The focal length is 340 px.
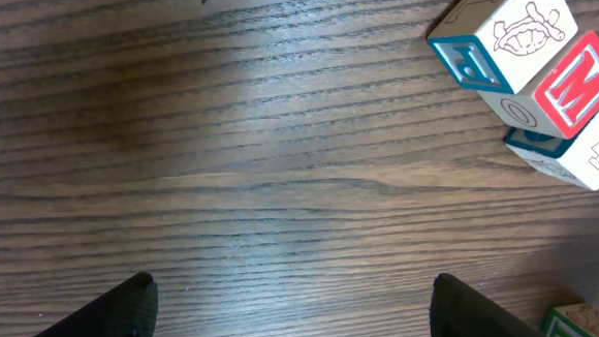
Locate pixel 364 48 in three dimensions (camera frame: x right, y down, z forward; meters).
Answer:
(0.026, -0.048, 0.136)

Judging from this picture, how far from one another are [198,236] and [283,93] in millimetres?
71

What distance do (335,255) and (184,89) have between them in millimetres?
102

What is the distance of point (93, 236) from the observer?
133mm

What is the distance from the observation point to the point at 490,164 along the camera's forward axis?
16.9 centimetres

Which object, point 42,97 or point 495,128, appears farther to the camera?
point 495,128

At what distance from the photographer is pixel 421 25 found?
13.8cm

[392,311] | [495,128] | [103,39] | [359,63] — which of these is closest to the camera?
[103,39]

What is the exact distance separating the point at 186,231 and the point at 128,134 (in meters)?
0.05

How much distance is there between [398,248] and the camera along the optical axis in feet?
0.56

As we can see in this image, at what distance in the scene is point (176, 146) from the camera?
0.427ft

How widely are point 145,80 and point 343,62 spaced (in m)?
0.08

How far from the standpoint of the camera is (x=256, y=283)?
0.16 metres

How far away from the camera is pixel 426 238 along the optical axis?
0.572 feet

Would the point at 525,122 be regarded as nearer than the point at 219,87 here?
No

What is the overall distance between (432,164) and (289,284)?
0.09 metres

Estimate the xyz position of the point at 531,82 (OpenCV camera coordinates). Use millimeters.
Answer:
(86, -32, 127)

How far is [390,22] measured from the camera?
0.14 m

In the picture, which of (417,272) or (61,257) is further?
(417,272)

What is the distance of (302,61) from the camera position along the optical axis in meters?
0.13

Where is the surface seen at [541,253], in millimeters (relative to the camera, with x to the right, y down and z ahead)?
(141, 50, 198)

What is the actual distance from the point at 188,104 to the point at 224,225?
5.4 cm

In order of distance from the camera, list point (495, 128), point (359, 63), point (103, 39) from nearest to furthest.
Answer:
1. point (103, 39)
2. point (359, 63)
3. point (495, 128)
